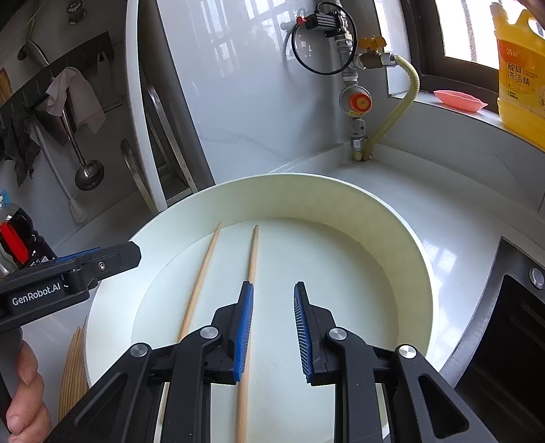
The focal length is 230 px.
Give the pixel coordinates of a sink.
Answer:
[513, 337]

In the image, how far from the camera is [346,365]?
0.059 metres

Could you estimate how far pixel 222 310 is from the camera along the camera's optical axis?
0.092 meters

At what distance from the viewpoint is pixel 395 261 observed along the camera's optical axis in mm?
172

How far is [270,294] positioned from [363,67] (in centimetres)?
36.6

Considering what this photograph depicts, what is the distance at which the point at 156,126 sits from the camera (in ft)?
0.899

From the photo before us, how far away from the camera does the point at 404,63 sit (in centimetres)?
23.2

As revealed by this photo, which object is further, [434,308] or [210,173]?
[210,173]

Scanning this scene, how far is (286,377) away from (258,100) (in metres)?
0.333

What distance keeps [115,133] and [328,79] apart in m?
0.451

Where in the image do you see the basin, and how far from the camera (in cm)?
[401, 244], 16.2 cm

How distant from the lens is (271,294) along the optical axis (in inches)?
7.99

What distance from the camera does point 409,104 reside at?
26.9 cm

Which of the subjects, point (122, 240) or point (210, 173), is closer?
point (210, 173)

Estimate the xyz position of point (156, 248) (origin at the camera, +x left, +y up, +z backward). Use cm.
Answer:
(14.1, -3.0, -25.0)

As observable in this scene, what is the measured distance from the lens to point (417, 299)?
0.127 metres

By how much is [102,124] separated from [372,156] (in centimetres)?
57.4

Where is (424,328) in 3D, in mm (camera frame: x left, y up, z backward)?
(-90, -61, -102)

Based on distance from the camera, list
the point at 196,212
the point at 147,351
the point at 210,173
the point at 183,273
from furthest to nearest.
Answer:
the point at 210,173 > the point at 196,212 > the point at 183,273 > the point at 147,351
